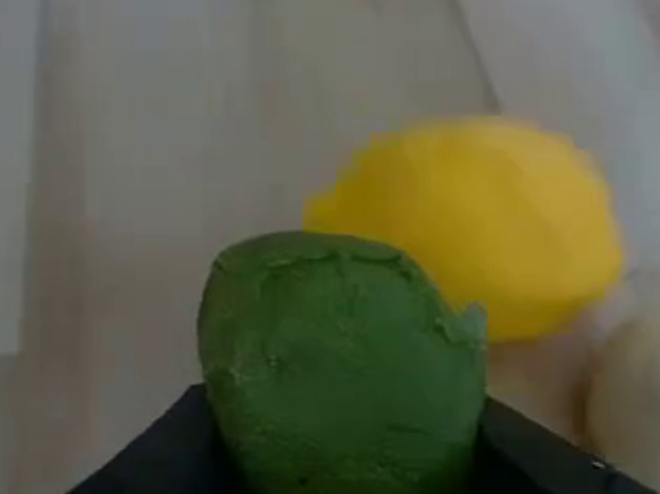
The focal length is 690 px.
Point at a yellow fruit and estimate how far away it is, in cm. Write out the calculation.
Location: (476, 190)
Edges: (370, 143), (607, 286)
Size in pixels = √((607 - 370)² + (286 - 143)²) = 277 px
Real size ≈ 5.9 cm
Distance = focal length × real size / size in pixels = 690 × 5.9 / 277 = 14.7 cm
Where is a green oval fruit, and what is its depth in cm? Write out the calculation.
Location: (341, 356)
Edges: (217, 414), (478, 414)
Size in pixels = 478 - 217 = 261 px
Real size ≈ 3.4 cm
Distance = focal length × real size / size in pixels = 690 × 3.4 / 261 = 9.0 cm
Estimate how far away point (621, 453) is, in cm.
14.3
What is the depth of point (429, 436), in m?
0.09
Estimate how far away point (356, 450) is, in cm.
8.4
